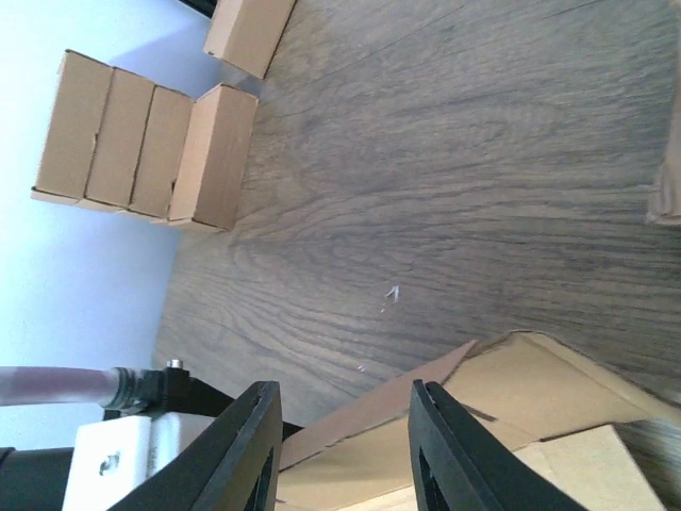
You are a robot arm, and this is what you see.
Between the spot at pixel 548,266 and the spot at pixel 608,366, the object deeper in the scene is the spot at pixel 548,266.
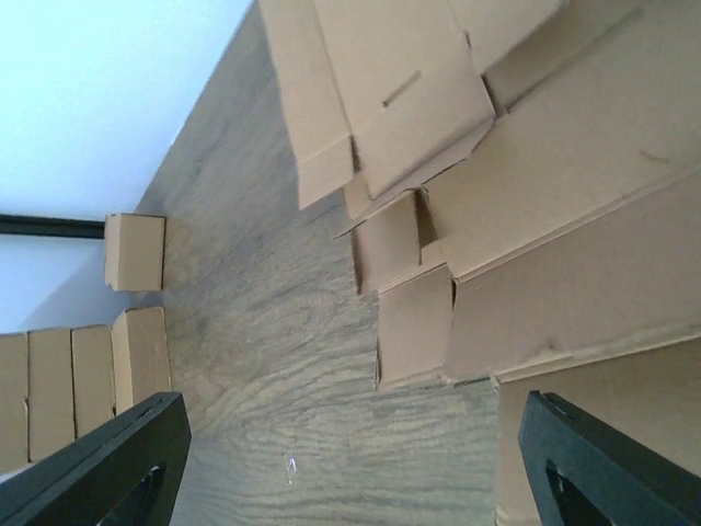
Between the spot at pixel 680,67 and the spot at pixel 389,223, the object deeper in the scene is the spot at pixel 389,223.
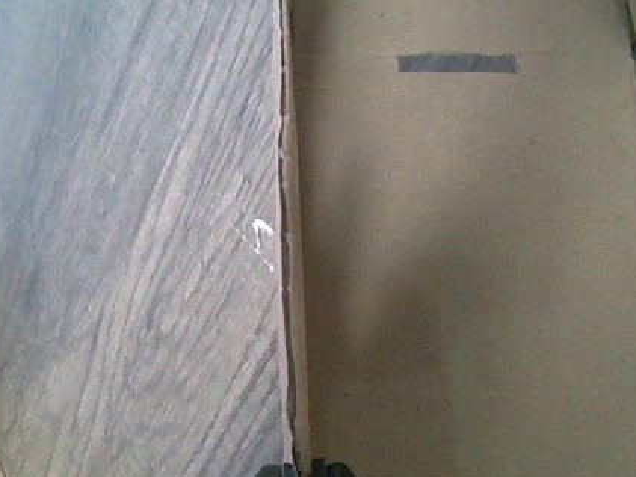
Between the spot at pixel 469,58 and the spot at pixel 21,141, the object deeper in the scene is the spot at pixel 21,141.
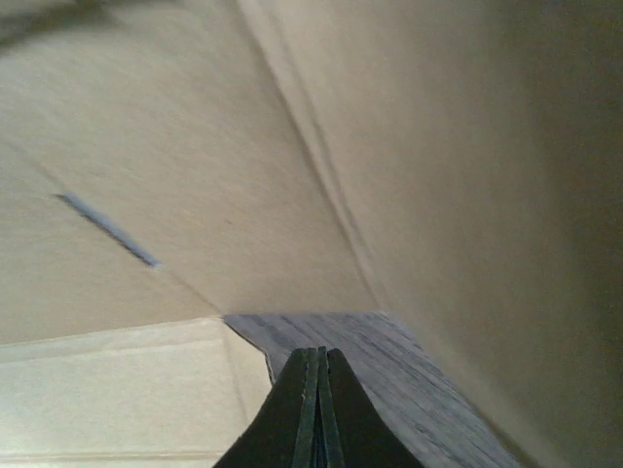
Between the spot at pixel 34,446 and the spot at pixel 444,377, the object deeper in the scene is the spot at pixel 34,446.
